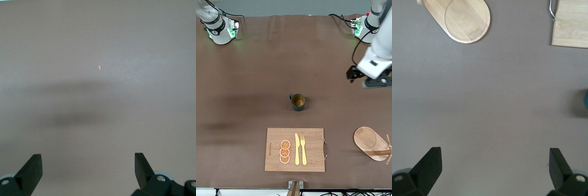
The gripper should point straight at the bamboo cutting board at (581, 25). How far must it move in each in-plane direction? I need it in mm. No need to be exact. Leave out the unit. Count right and down as positive.

+208, -202

remaining end effector advance to the bamboo cutting board at (581, 25)? I need it in mm. No need to be exact. Leave out the unit.

341

